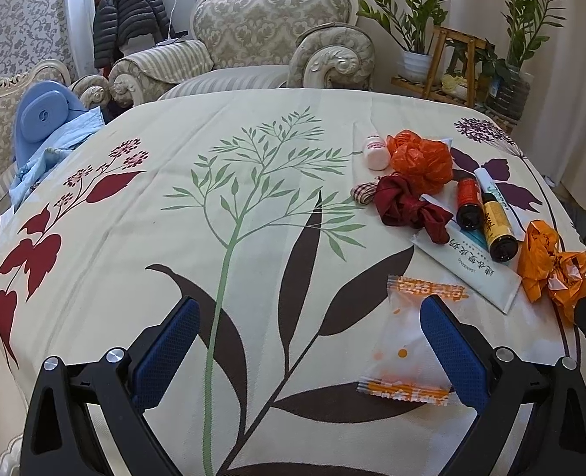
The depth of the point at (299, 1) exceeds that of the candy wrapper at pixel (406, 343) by 96.0 centimetres.
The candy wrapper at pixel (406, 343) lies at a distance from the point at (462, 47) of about 104.9 centimetres.
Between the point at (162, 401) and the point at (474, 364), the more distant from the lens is the point at (162, 401).
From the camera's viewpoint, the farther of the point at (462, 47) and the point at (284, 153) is the point at (462, 47).
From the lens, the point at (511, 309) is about 13.4 centimetres away.
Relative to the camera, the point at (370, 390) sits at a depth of 11.6 centimetres.
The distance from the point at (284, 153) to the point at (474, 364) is 25.6 centimetres.
